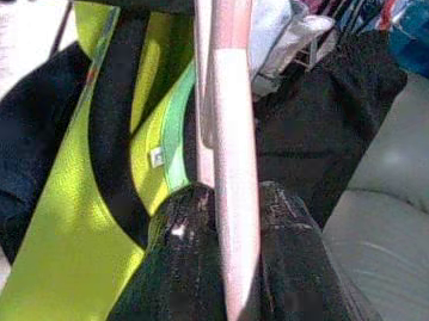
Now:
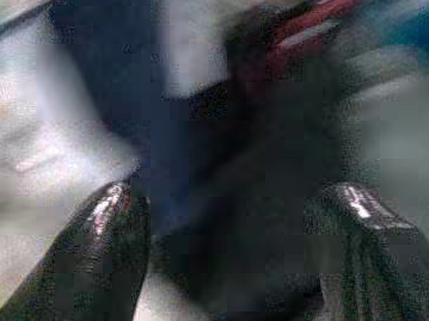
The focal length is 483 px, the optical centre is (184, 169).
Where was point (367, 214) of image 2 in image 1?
on the gripper
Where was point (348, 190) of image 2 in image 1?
on the gripper
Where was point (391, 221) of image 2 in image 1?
on the gripper
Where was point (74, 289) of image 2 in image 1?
on the gripper
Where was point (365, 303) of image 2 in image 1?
on the gripper
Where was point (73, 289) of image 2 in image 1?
on the gripper
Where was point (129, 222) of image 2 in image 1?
on the gripper
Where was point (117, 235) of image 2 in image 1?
on the gripper
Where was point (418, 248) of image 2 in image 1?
on the gripper
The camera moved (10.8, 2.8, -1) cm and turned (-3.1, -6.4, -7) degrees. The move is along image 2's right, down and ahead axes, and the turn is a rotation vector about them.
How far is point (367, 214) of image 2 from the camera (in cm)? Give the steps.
Match in image 1: it moves with the camera, so can't triangulate
Depth by eye ≈ 8.2 cm
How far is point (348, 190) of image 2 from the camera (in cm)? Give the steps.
Match in image 1: it moves with the camera, so can't triangulate
Depth by eye ≈ 9.4 cm
